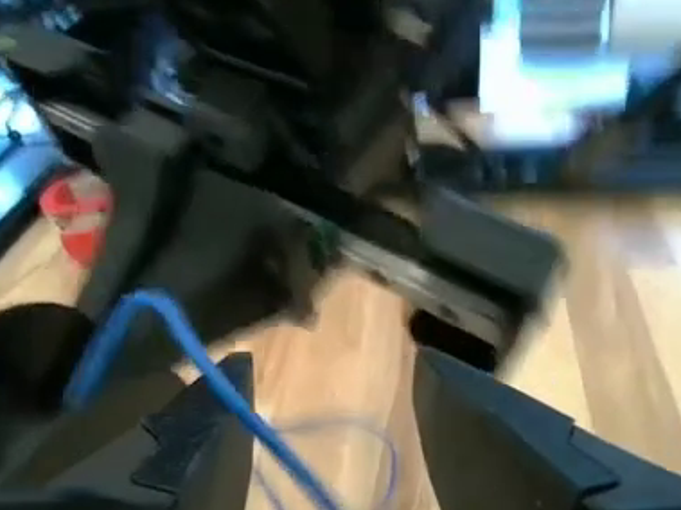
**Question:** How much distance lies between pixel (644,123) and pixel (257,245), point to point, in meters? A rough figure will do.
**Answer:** 0.41 m

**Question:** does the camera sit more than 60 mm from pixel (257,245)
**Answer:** yes

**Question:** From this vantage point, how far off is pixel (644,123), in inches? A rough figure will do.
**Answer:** 18 in

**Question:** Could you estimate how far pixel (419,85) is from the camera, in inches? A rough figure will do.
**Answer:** 8 in

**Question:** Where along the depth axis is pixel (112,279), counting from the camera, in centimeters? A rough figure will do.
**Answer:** 15 cm

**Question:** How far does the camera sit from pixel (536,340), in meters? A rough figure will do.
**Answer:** 0.38 m

